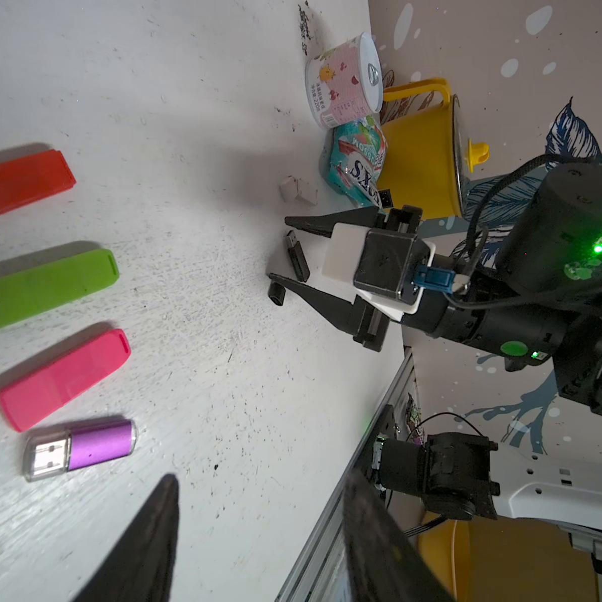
Which way is the black usb drive at <296, 257> from the gripper, left or right?
[A] left
[B] right
[B]
How far is the black usb drive at <296, 257> beyond where the jaws currently end, along the gripper axis?
[A] 15.6cm
[B] 24.6cm
[B]
